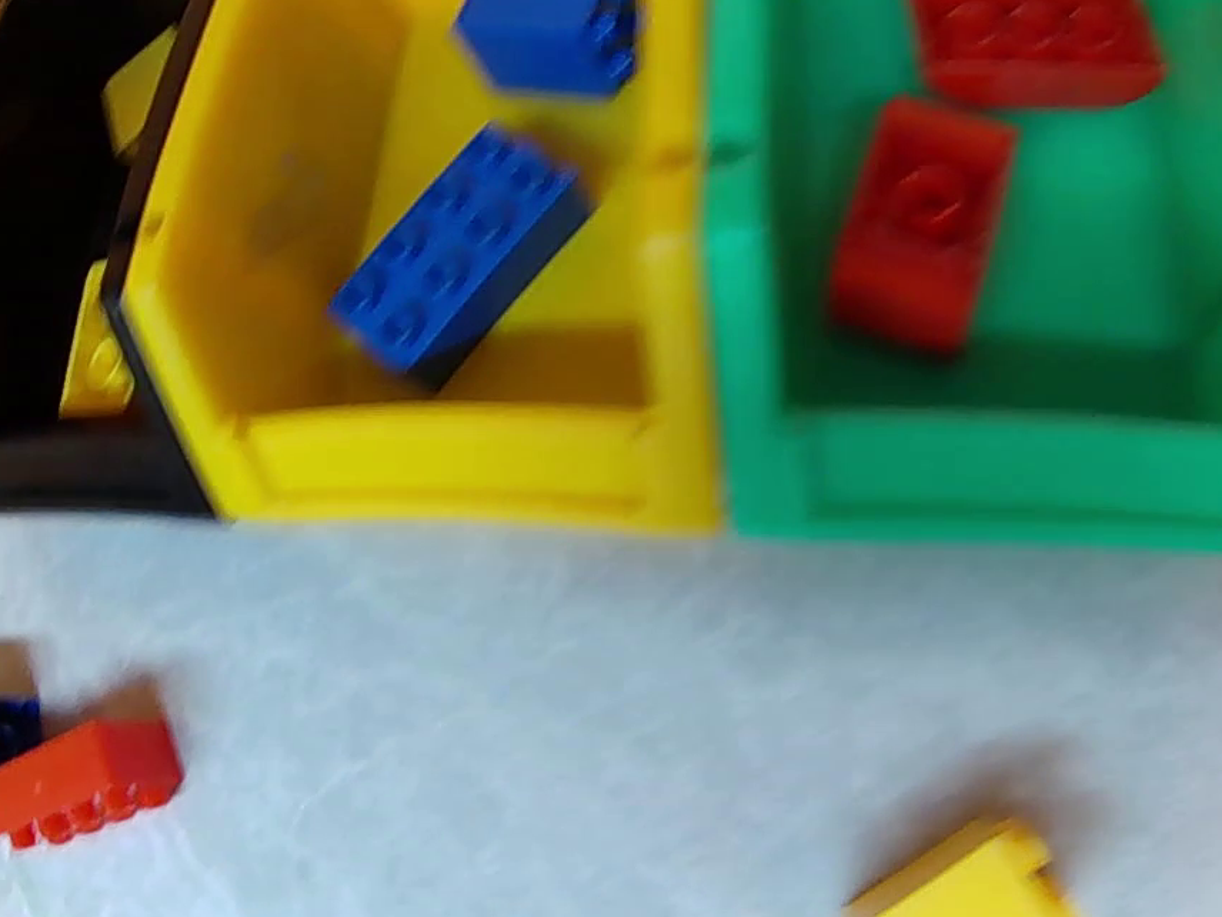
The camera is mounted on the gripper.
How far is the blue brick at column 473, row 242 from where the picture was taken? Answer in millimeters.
~223 millimeters

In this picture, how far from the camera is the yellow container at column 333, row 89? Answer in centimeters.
~23.5 centimeters

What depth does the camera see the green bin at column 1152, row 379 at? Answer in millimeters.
~193 millimeters

